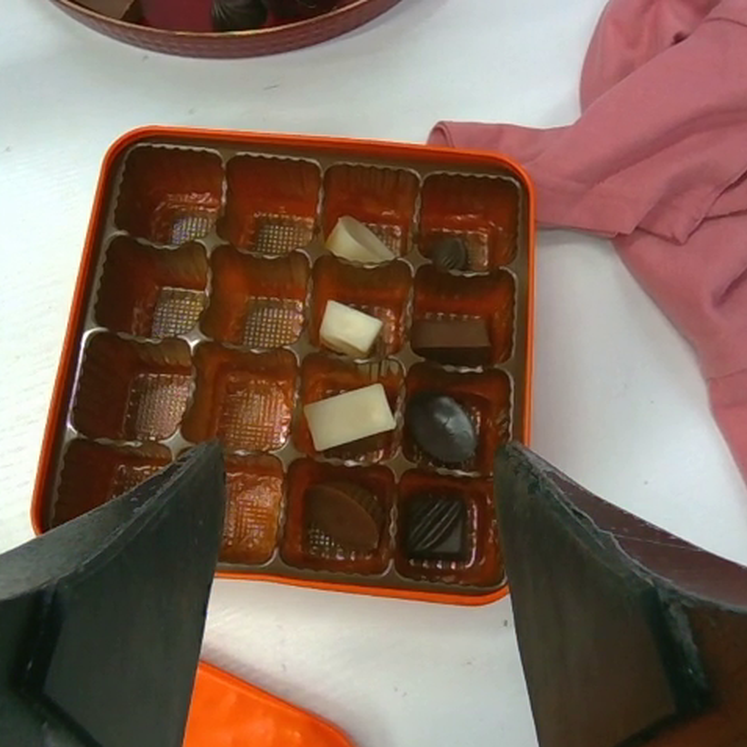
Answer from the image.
<question>If this photo were rotated 180 degrees, would the orange gridded tin at column 199, row 360 end up left of centre?</question>
<answer>no</answer>
<question>Pushing the orange gridded tin at column 199, row 360 from its right side in the image, would it travel toward the middle or the edge of the photo?</question>
<answer>the edge</answer>
